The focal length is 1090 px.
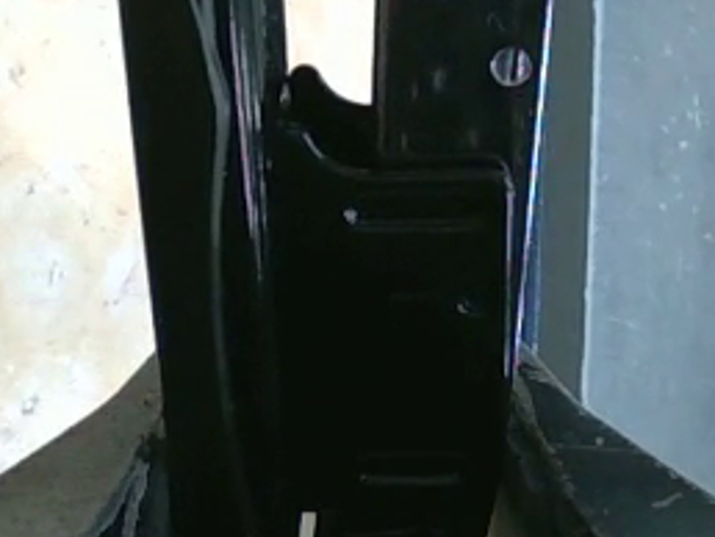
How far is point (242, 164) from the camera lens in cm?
8.6

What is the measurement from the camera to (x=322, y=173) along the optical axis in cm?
9.5

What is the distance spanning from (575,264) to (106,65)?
265mm

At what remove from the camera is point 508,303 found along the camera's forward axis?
0.330 feet

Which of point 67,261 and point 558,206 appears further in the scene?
point 558,206

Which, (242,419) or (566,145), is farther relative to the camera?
(566,145)

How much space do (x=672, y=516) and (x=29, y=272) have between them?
0.530ft

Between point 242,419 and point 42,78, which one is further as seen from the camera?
point 42,78

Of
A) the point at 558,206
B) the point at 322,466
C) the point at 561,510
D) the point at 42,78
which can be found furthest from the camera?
the point at 558,206

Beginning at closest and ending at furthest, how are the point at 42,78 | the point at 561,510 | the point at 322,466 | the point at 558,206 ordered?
the point at 561,510, the point at 322,466, the point at 42,78, the point at 558,206

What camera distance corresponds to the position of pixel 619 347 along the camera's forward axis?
19.71 inches

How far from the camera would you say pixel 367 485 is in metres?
0.106

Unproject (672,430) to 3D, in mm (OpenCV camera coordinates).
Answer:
(164, 84, 572)

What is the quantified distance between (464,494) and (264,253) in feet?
0.107

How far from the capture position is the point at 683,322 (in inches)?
23.18

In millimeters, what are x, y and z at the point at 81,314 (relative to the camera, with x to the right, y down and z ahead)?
(-58, 9, 228)

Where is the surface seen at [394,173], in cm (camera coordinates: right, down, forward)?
(0.3, -0.8, 9.6)

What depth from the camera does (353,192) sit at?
95 millimetres

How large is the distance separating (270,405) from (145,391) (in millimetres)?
21

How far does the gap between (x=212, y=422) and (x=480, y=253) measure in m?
0.028

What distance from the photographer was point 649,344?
54.1 centimetres

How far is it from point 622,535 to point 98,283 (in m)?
0.172

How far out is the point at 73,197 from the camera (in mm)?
225
